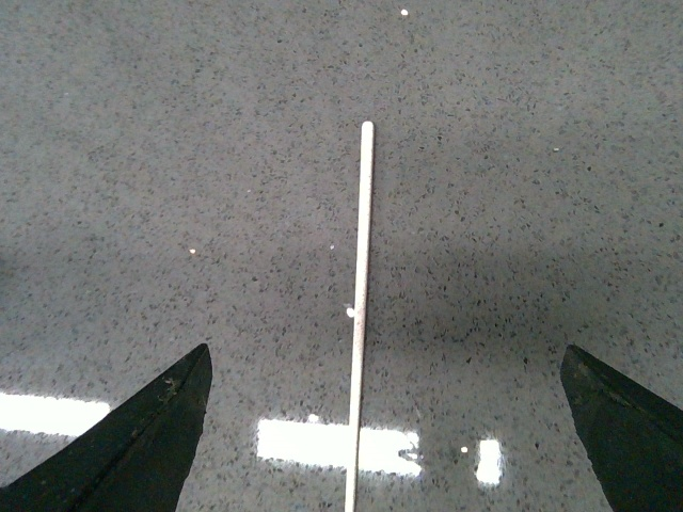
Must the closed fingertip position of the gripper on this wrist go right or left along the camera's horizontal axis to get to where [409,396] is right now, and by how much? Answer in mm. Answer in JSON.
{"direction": "right", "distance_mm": 29}

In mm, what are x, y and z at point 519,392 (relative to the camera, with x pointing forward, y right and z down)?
(222, 93, 69)

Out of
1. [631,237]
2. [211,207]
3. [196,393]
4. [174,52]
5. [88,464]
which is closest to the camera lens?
[88,464]

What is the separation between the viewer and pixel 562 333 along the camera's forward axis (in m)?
0.223

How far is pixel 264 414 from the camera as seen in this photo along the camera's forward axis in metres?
0.248

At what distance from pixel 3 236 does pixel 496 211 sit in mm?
345

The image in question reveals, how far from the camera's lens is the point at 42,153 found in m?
0.317

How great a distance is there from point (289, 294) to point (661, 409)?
0.201 meters

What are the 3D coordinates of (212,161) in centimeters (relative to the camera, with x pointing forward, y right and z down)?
(28.4, -8.7, -6.7)

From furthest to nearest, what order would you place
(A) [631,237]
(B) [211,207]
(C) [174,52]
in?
(C) [174,52], (B) [211,207], (A) [631,237]

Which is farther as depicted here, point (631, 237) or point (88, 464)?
point (631, 237)

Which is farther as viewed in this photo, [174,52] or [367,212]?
[174,52]

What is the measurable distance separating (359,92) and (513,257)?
0.140 meters

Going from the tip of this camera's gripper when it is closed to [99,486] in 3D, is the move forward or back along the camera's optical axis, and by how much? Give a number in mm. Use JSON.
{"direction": "back", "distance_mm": 39}

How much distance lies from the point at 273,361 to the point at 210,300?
56 mm

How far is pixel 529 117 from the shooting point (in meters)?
0.246

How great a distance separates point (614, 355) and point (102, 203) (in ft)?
1.084

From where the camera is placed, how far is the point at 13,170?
32.0cm

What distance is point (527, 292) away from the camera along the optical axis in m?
0.230

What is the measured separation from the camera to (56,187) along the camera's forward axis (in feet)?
1.011

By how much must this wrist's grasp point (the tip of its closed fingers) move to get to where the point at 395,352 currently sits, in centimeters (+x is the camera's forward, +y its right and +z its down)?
(13.8, 2.2, 2.9)

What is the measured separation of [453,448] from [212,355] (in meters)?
0.149

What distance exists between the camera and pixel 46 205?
1.008 ft

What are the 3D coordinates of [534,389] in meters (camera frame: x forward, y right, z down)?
(0.221, 0.100, 0.067)

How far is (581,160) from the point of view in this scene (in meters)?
0.236

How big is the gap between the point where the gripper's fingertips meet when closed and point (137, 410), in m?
0.051

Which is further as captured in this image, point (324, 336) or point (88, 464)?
point (324, 336)
